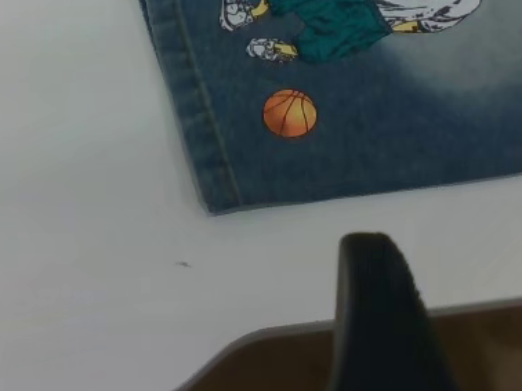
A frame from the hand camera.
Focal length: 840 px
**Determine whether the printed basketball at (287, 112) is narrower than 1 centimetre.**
No

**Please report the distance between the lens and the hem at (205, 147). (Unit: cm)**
42.4 centimetres

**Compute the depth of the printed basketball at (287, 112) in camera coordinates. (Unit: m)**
0.427 metres

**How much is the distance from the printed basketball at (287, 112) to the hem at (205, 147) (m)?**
0.045 metres

